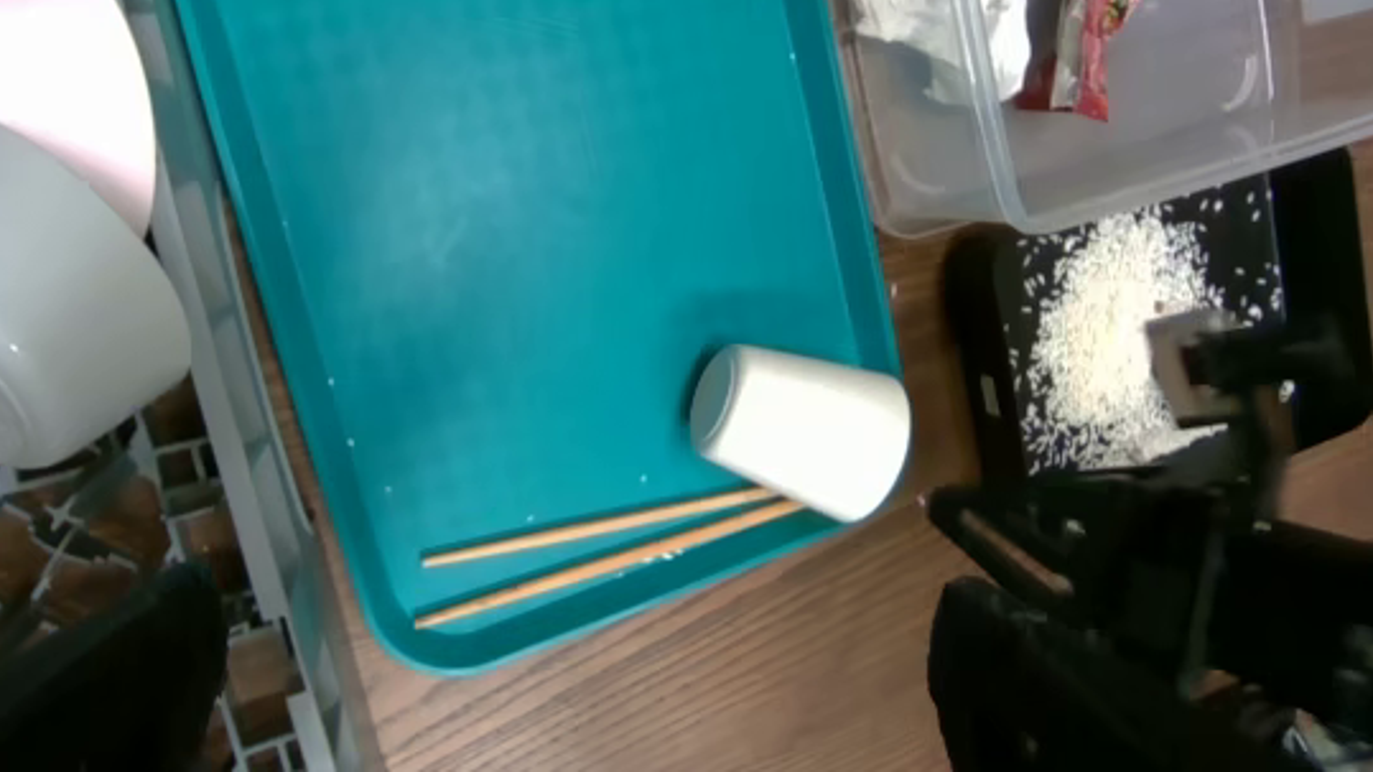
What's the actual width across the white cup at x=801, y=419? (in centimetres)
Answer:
6.5 centimetres
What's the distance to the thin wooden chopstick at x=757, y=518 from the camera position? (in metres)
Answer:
0.445 metres
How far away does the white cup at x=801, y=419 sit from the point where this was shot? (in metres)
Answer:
0.381 metres
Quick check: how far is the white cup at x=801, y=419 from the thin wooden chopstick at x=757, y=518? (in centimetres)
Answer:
8.9 centimetres
